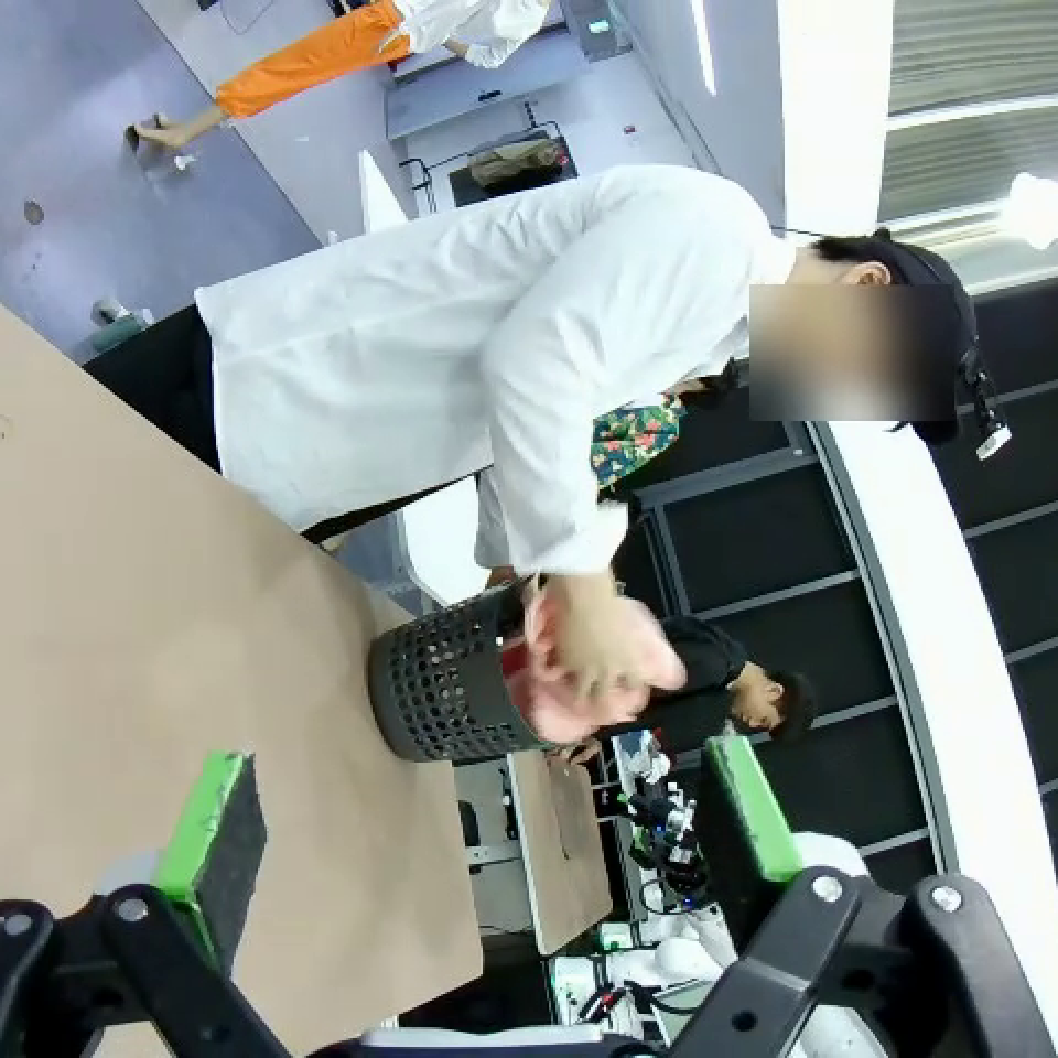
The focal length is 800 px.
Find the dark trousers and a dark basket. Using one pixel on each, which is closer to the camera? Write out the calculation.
Dark trousers: pixel (159, 369), depth ~ 88.6 cm
Dark basket: pixel (437, 693), depth ~ 100.3 cm
Compare the depths: 88.6 < 100.3
Closer to the camera: dark trousers
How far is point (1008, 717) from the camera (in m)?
3.712
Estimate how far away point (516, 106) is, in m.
5.211
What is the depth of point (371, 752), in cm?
100.0
